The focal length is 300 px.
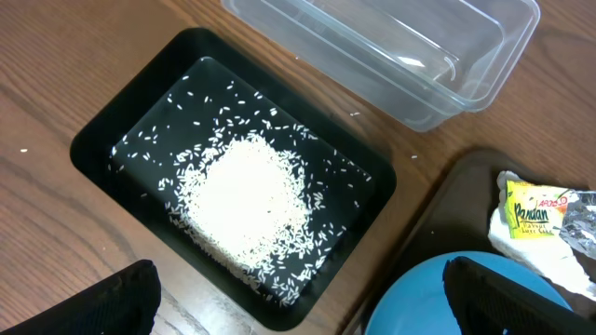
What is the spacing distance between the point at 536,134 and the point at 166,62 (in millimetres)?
425

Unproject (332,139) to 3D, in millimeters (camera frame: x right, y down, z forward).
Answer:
(35, -31, 326)

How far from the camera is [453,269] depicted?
8.7 centimetres

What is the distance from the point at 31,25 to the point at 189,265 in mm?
336

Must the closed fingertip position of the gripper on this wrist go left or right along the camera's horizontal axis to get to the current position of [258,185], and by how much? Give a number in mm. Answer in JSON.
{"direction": "left", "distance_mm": 43}

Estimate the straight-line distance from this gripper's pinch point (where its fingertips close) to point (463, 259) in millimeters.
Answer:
49

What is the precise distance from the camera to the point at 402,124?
1.130 ft

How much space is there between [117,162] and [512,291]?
34.9 centimetres

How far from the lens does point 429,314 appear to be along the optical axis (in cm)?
29.7

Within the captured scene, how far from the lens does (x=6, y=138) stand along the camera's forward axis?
0.320 m

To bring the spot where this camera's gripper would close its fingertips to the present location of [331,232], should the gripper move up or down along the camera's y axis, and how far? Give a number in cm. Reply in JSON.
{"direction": "down", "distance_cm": 3.2}

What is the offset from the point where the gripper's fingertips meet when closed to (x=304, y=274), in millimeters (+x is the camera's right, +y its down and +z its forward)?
(4, 73, 208)

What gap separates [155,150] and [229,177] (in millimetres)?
85

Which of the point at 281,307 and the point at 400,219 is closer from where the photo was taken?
the point at 281,307

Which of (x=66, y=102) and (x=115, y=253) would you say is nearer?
(x=115, y=253)

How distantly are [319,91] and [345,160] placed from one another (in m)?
0.086

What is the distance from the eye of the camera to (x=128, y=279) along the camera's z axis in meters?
0.083

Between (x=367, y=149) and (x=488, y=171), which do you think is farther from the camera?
(x=488, y=171)

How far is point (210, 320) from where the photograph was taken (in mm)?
292

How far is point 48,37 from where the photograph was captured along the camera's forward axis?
347mm

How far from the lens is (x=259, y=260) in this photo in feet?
0.996

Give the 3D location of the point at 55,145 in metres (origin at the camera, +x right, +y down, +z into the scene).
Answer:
(-0.263, -0.024, 0.321)

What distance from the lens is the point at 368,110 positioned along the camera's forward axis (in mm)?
346

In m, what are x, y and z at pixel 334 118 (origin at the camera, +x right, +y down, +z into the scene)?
(0.038, -0.056, 0.341)

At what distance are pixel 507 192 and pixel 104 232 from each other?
0.406 metres
